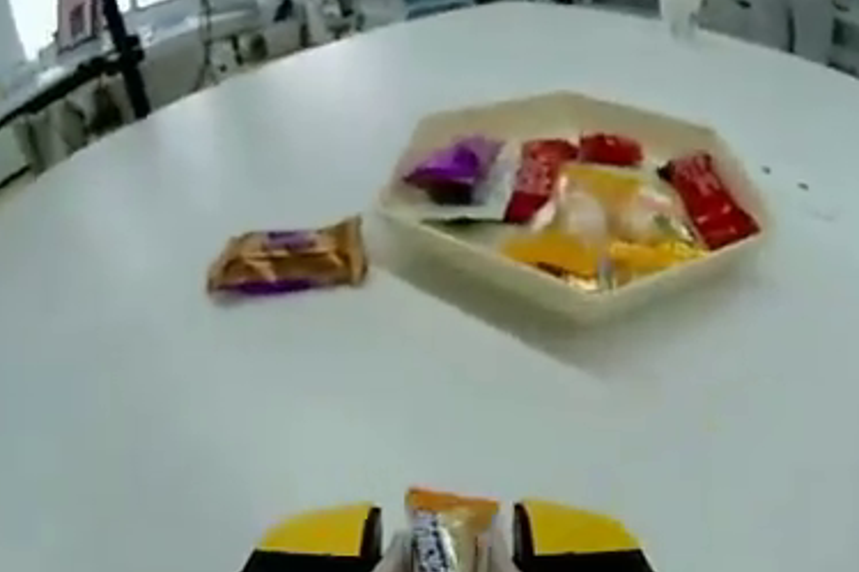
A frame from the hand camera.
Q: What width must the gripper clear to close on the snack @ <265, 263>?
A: 30mm.
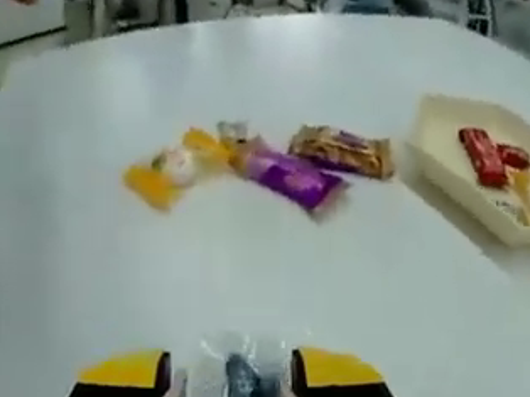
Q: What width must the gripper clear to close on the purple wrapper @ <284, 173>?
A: 29mm.
